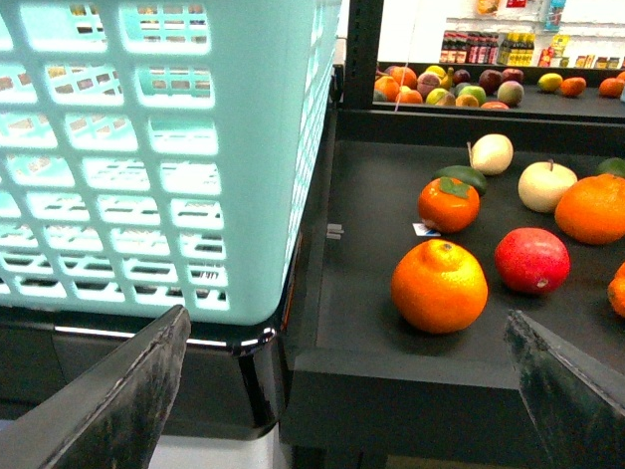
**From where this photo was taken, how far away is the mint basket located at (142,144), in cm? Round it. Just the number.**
14

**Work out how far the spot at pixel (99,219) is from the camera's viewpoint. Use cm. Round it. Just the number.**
17

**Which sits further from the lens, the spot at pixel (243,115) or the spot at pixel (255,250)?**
spot at pixel (255,250)

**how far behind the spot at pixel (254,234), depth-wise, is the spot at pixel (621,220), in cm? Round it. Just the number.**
37

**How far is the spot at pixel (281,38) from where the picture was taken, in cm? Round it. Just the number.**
12

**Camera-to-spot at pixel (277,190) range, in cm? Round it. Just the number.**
15

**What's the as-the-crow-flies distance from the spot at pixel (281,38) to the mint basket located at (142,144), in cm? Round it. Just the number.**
6

